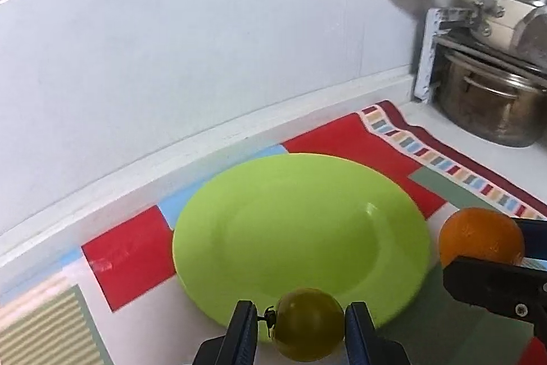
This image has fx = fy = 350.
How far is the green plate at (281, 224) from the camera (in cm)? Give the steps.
Real size ≈ 21.6 cm
Edge pixels: (173, 238), (430, 240)
Size in the image = √((430 − 173)² + (240 − 238)²) = 257 px
Depth = focal length × real size / size in the image = 350 × 21.6 / 257 = 29.4 cm
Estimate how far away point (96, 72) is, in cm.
22.0
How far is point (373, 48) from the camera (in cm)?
42.3
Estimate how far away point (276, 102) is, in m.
0.372
